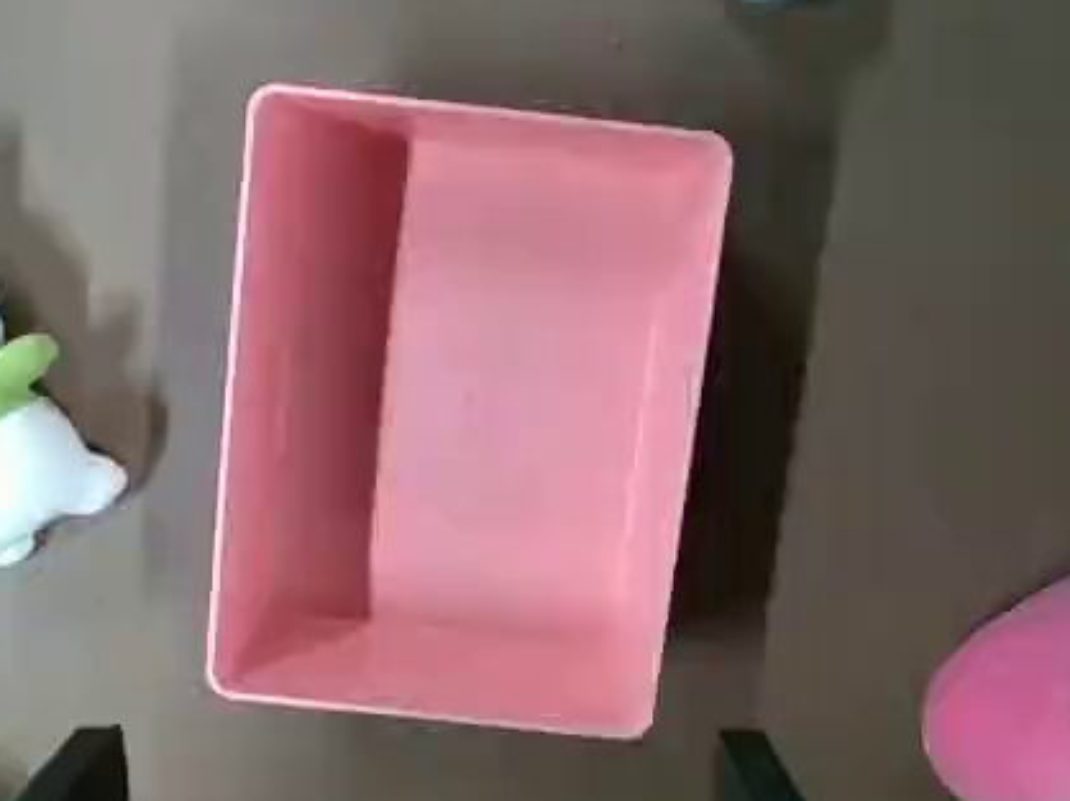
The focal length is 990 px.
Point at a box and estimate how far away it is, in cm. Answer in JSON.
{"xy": [469, 328], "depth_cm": 59.9}
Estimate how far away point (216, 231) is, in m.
0.596
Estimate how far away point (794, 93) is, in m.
0.578
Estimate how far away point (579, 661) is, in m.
0.595
